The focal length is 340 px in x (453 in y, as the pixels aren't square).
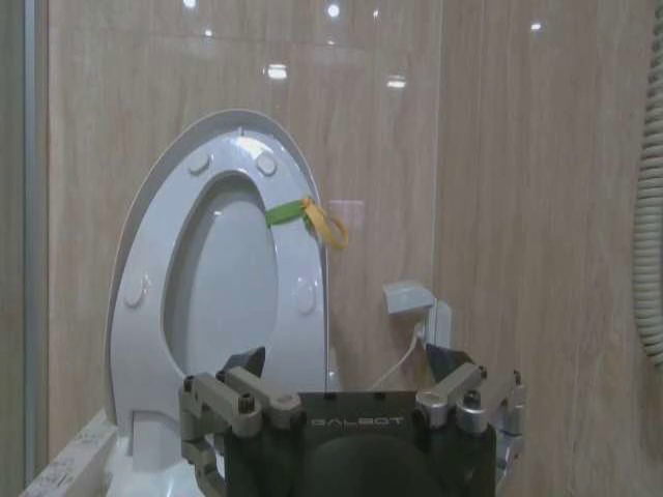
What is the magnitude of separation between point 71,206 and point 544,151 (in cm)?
108.0

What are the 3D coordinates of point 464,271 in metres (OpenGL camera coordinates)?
(0.281, -0.032, -0.720)

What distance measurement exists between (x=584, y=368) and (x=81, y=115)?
3.782 feet

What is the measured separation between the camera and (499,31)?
60.2cm

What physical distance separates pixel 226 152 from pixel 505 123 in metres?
0.510

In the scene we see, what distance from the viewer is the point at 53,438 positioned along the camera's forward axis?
850 millimetres

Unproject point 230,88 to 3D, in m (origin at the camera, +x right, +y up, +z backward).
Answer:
(-0.279, 0.330, -0.901)

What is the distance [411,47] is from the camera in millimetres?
915

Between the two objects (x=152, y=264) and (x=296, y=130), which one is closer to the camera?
(x=152, y=264)

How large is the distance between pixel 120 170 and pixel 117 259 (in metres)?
0.397

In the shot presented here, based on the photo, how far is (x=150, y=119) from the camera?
0.896 m

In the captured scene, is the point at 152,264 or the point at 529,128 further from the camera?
the point at 152,264

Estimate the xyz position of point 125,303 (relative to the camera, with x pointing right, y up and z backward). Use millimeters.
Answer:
(-357, -67, -571)

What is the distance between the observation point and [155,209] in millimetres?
622

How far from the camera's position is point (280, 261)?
0.591 m

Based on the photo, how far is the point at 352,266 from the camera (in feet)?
2.949

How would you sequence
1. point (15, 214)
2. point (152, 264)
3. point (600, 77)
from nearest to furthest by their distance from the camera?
point (600, 77), point (152, 264), point (15, 214)

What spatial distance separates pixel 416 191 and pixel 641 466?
2.164 feet

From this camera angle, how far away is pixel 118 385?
555 millimetres

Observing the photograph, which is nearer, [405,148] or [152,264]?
[152,264]

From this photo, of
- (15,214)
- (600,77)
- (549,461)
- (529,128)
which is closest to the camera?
(600,77)

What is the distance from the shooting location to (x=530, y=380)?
18.82 inches

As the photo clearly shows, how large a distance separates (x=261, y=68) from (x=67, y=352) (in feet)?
2.488
